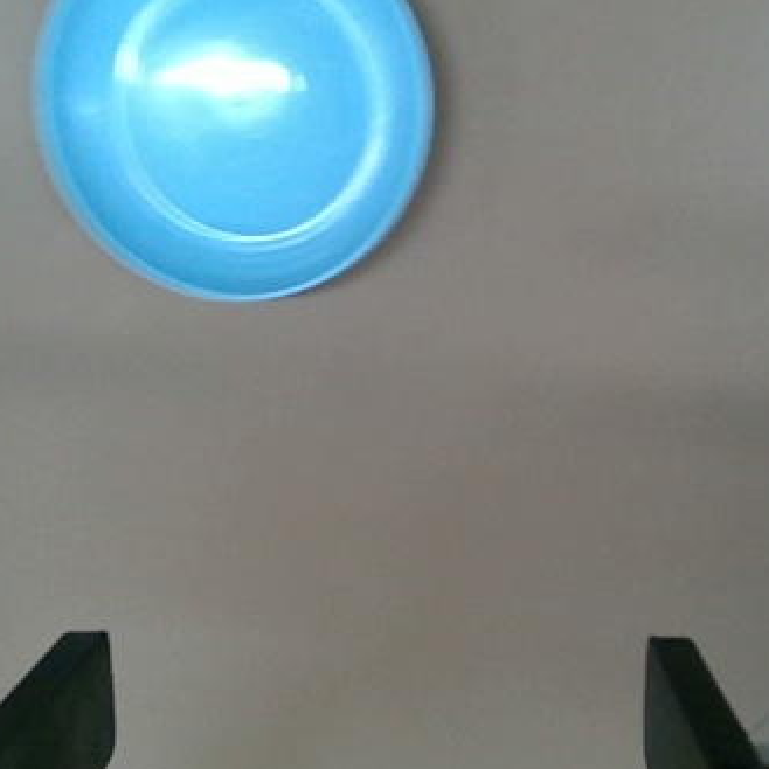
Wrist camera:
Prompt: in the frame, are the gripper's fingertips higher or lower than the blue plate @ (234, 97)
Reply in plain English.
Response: The gripper's fingertips are lower in the frame.

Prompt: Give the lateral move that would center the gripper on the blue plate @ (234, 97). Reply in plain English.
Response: Just about 3.7 in to the left.

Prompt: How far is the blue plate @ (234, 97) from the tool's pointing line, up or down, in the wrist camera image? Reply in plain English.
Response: You need 6.4 in up.

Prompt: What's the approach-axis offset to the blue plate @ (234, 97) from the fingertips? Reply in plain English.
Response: Roughly 12.7 in.

